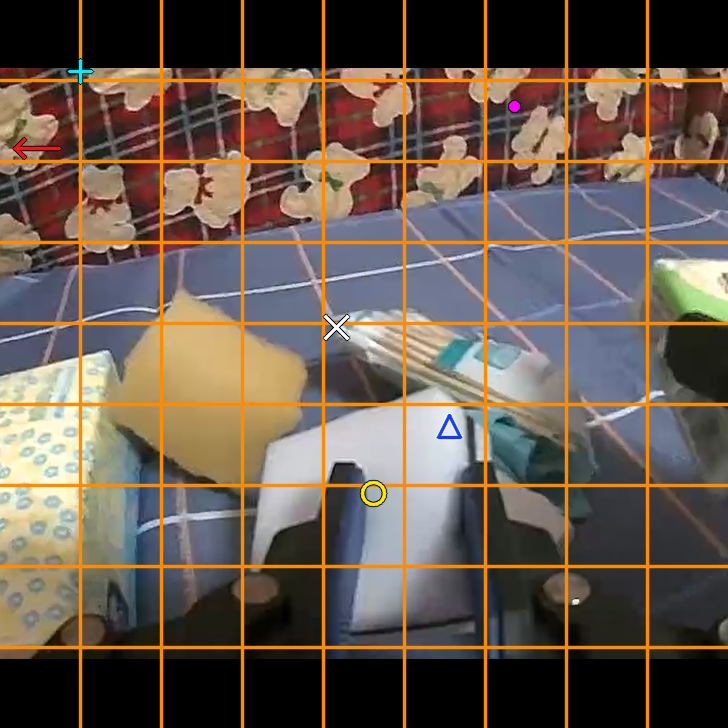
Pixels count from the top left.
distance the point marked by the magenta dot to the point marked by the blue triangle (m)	0.413
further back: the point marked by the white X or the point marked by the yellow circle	point marked by the white X
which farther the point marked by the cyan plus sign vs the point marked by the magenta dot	point marked by the magenta dot
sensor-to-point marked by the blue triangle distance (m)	0.125
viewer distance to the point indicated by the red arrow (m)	0.340
